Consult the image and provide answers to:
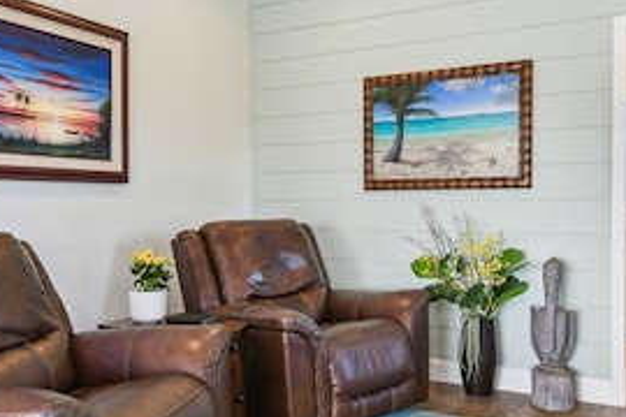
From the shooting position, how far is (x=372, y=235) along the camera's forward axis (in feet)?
13.8

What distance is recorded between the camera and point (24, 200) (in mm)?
2941

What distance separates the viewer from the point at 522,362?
3.76 metres

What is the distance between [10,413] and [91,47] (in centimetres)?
227

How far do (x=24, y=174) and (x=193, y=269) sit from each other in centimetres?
90

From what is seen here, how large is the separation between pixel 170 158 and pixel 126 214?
19.6 inches

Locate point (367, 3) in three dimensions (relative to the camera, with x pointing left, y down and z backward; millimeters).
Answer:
(-347, -1329, -4183)

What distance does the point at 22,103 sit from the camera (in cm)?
291

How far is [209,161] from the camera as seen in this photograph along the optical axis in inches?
164

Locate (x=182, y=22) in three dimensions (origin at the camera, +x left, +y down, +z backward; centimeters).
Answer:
(81, -115, -394)

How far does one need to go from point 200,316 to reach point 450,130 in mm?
1951

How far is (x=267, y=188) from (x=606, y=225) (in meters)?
2.17

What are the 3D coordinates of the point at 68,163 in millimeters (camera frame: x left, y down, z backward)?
(1203, -222, -3125)

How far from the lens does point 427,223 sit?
405 cm

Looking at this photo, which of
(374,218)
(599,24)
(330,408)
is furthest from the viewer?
(374,218)

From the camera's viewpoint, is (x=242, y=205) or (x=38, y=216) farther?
(x=242, y=205)

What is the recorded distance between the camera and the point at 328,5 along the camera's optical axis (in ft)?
14.1

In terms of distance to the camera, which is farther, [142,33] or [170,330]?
[142,33]

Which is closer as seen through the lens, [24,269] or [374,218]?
[24,269]

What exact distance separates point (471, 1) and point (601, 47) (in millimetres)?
793

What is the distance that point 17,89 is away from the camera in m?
2.89

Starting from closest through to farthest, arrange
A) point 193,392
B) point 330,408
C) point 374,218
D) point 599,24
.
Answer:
1. point 193,392
2. point 330,408
3. point 599,24
4. point 374,218

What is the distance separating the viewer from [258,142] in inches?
179
